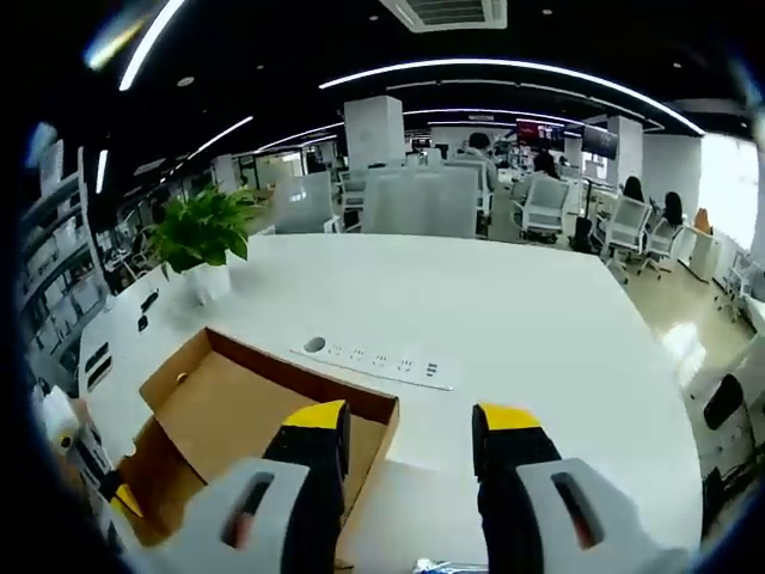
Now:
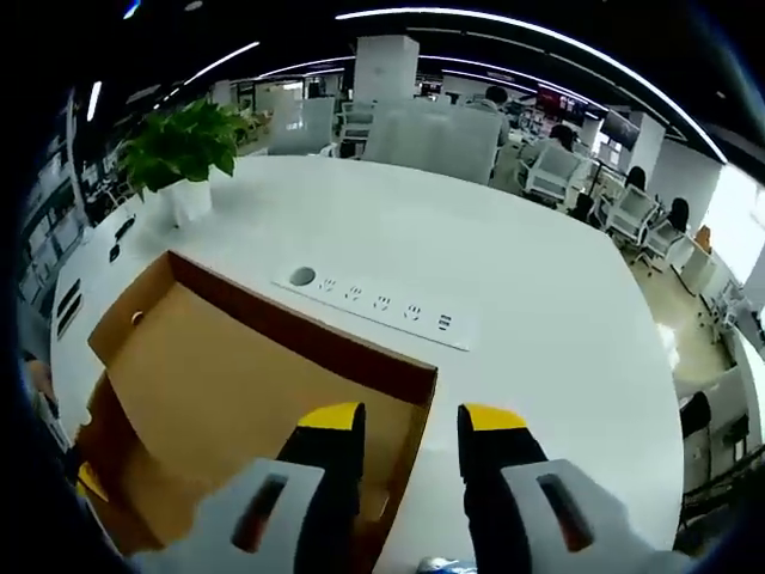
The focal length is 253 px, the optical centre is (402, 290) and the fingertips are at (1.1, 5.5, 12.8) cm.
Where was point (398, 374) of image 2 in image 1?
[376, 402]
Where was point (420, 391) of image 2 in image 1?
[385, 416]
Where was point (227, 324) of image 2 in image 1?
[254, 381]
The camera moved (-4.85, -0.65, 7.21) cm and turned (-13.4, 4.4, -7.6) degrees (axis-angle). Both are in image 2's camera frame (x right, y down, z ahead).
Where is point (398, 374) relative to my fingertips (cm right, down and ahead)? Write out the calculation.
Same point in image 1: (376, 402)
Lens distortion: too large to triangulate
Depth by eye ≈ 14.9 cm
Right of the camera ≈ -0.2 cm
Down from the camera ≈ 5.2 cm
Offset = (right, down, depth) - fingertips = (-0.2, 5.2, 14.9) - (1.1, 5.5, 12.8) = (-1.3, -0.3, 2.1) cm
Between the fingers? no
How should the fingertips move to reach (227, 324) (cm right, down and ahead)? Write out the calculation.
Same point in image 1: (254, 381)
Lens distortion: too large to triangulate
Depth by eye ≈ 17.8 cm
Right of the camera ≈ -15.1 cm
Down from the camera ≈ 2.9 cm
Offset = (right, down, depth) - fingertips = (-15.1, 2.9, 17.8) - (1.1, 5.5, 12.8) = (-16.2, -2.6, 5.0) cm
Between the fingers? no
